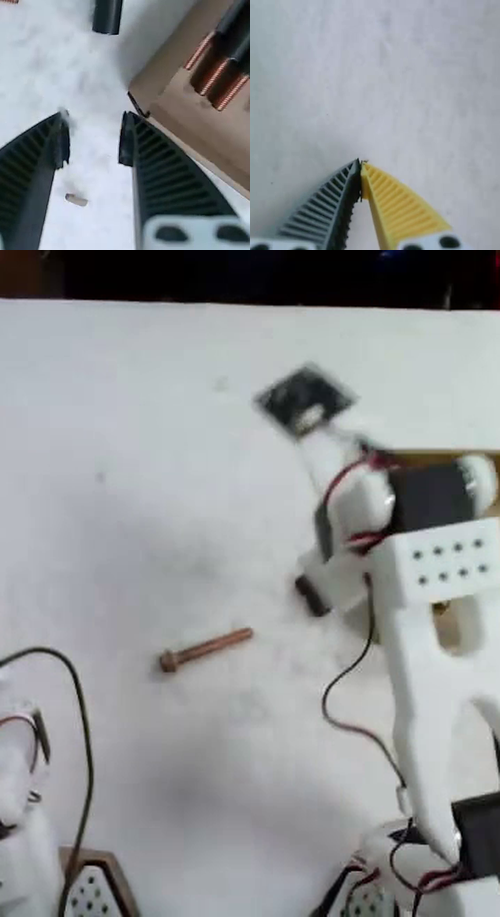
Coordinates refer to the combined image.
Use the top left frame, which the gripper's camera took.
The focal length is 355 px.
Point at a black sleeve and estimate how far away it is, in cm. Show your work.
Position in the image: (107, 6)
Endpoints: (94, 4), (122, 8)
Span in the image = sqrt((122 - 94)^2 + (8 - 4)^2) = 28 px
Physical span: about 1.7 cm
Depth = focal length * physical span / span in the image = 355 * 1.7 / 28 = 21.6 cm
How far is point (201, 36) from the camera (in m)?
0.187
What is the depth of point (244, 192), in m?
0.206
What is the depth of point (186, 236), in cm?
7.5
